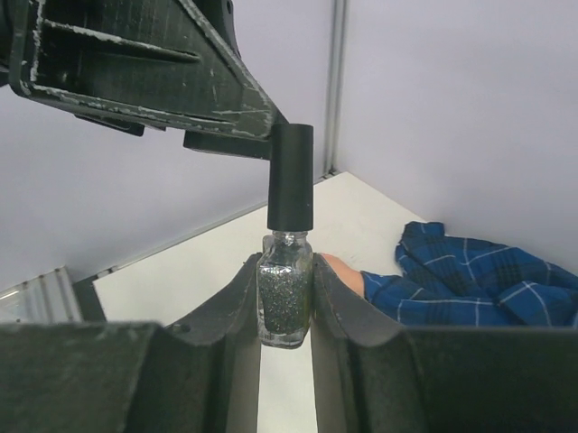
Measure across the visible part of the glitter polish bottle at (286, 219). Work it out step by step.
Actual size ≈ 7.1 cm
Edge pixels: (282, 347), (289, 125)
Size in pixels = sqrt((289 - 282)^2 + (347 - 125)^2) = 222 px
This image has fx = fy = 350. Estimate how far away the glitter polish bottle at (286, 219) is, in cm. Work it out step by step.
Depth = focal length * actual size / size in pixels = 350 * 7.1 / 222 = 11.2 cm
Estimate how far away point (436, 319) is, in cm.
58.6
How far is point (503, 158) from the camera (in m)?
0.635
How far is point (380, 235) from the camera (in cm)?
80.9
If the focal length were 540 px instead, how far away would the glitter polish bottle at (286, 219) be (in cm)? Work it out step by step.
Depth = focal length * actual size / size in pixels = 540 * 7.1 / 222 = 17.3 cm
